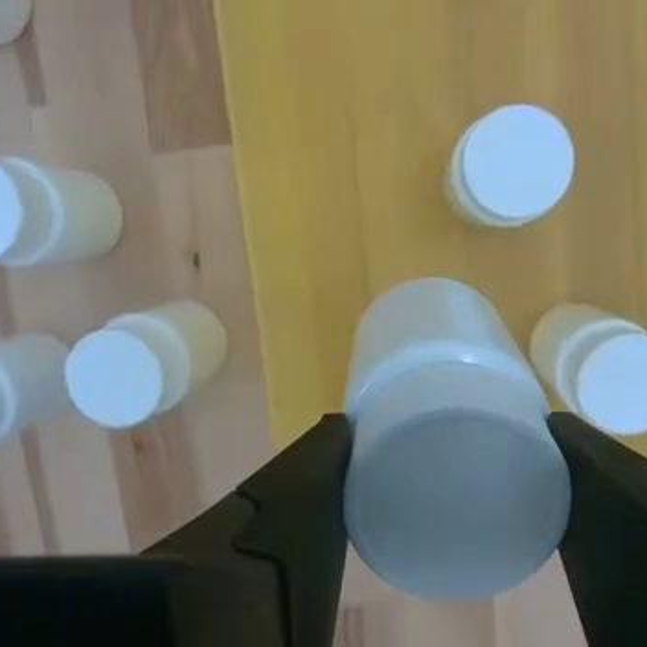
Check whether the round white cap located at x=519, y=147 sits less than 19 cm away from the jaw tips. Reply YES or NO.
YES.
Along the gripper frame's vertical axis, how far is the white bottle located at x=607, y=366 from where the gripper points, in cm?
2.5 cm down.
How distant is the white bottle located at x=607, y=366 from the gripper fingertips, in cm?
11.3 cm.
